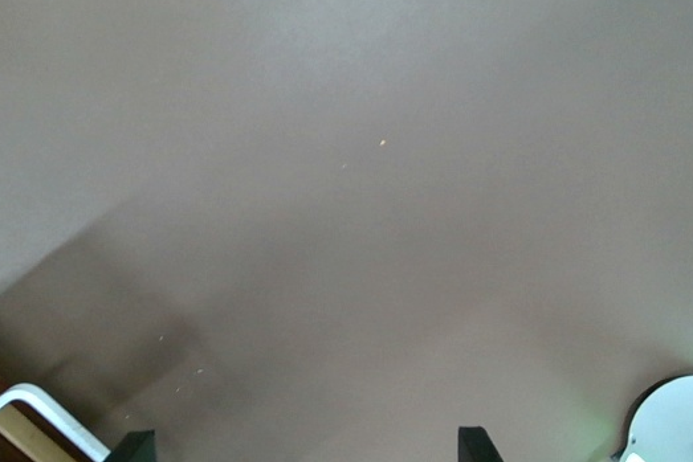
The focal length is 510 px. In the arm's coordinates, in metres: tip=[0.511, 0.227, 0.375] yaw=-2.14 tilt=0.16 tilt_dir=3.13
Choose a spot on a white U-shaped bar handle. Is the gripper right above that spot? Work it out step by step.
White U-shaped bar handle: pixel (25, 392)
Spot straight below the gripper: (297, 220)
Offset right in the image ≈ -0.213 m
Offset up in the image ≈ -0.099 m
Image right, in the arm's axes = (cos(yaw), sin(yaw)) = (cos(-2.14), sin(-2.14)) = (-0.539, -0.842)
Image up, in the arm's axes = (-sin(yaw), cos(yaw)) = (0.842, -0.539)
Move = offset right × image right + offset up × image up = -0.213 × (-0.539, -0.842) + (-0.099) × (0.842, -0.539) = (0.031, 0.233) m
New position = tip + move = (0.511, 0.227) + (0.031, 0.233) = (0.542, 0.460) m
Distance to move = √(0.031² + 0.233²) = 0.235 m
Lined up (within 0.02 m)? 0.235 ≥ 0.02, so no
